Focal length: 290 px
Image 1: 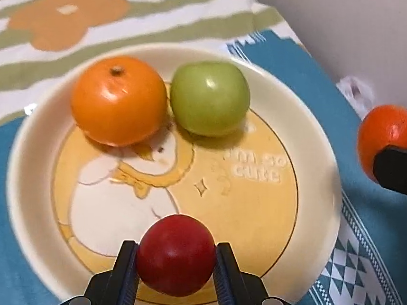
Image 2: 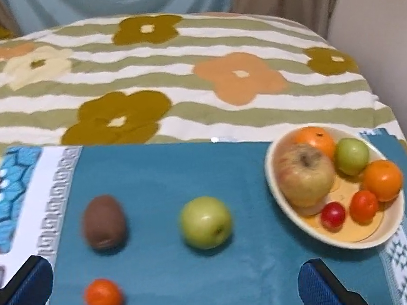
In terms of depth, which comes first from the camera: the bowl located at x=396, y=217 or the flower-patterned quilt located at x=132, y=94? the bowl
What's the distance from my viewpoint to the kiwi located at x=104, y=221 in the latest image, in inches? 11.7 in
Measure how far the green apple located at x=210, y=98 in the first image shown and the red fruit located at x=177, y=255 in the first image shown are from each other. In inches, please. 4.0 in
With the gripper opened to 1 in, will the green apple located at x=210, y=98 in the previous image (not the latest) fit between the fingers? no
